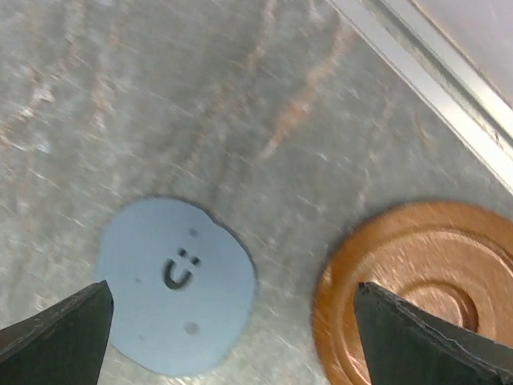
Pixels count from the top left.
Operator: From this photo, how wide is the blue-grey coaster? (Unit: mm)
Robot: 81
